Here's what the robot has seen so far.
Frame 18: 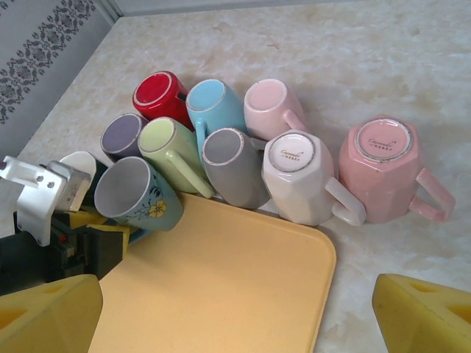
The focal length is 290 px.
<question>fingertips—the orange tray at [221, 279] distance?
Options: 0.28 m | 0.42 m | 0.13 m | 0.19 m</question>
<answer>0.28 m</answer>
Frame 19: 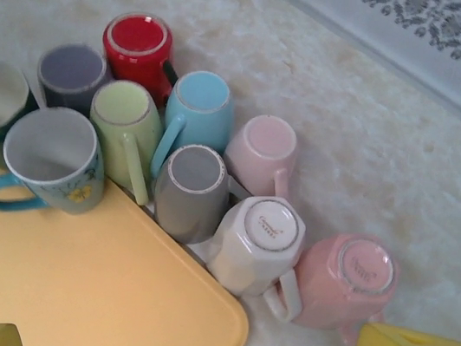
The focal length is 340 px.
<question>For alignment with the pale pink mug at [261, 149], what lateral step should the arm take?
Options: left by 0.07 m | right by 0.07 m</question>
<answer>right by 0.07 m</answer>
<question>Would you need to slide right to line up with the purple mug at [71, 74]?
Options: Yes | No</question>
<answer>No</answer>
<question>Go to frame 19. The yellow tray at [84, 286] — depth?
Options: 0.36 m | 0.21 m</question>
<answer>0.36 m</answer>
